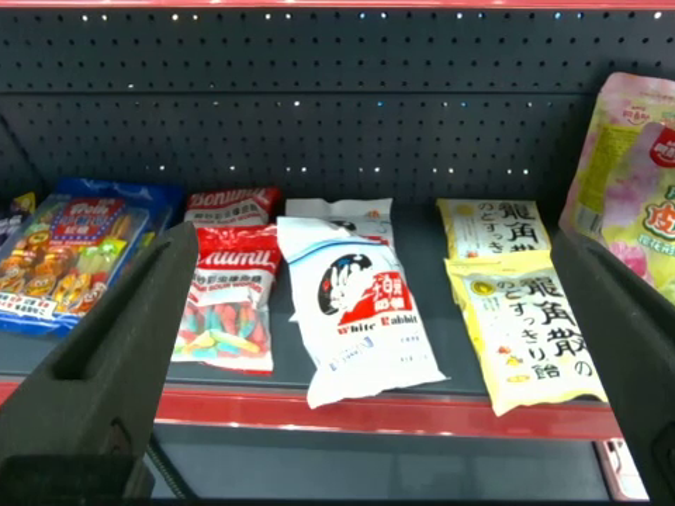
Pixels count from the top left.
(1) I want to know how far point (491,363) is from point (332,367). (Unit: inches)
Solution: 6.2 inches
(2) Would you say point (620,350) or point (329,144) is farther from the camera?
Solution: I'd go with point (329,144).
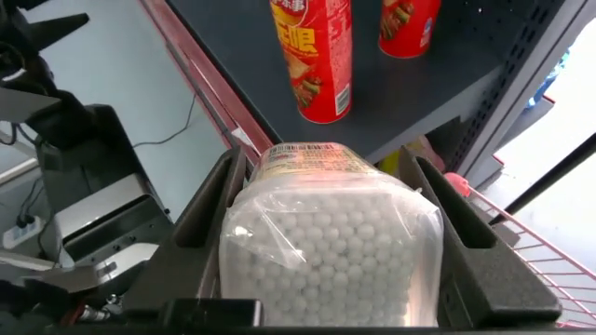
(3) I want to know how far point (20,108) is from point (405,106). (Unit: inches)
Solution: 20.4 inches
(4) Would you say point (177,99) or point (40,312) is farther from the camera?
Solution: I'd go with point (177,99).
